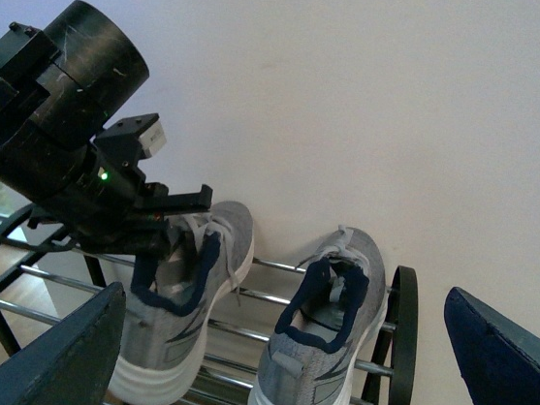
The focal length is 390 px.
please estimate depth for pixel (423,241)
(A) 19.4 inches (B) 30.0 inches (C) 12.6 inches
(A) 19.4 inches
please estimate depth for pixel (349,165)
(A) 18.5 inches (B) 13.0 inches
(A) 18.5 inches
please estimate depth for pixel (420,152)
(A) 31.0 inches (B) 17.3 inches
(B) 17.3 inches
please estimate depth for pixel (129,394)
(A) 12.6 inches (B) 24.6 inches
(A) 12.6 inches
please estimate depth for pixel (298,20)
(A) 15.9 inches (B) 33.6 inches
(A) 15.9 inches
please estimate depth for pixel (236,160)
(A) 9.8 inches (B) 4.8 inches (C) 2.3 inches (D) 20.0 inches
(D) 20.0 inches
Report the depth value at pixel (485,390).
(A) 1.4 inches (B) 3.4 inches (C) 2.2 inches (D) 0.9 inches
(B) 3.4 inches
